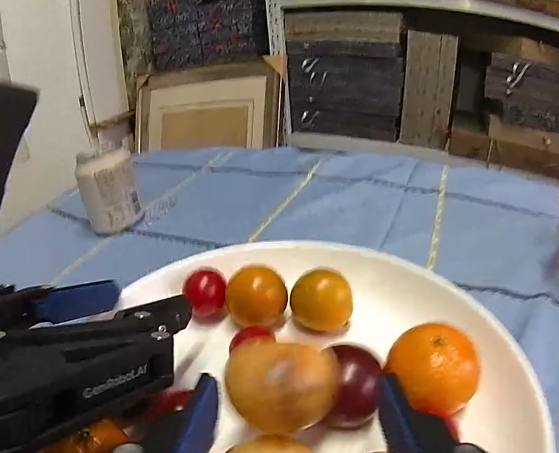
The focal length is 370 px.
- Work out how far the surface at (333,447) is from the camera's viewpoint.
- 154 mm
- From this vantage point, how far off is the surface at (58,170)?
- 1252 mm
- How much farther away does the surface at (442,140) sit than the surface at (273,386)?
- 1041 mm
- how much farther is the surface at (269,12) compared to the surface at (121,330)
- 1041 mm
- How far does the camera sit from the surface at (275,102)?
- 1237 mm
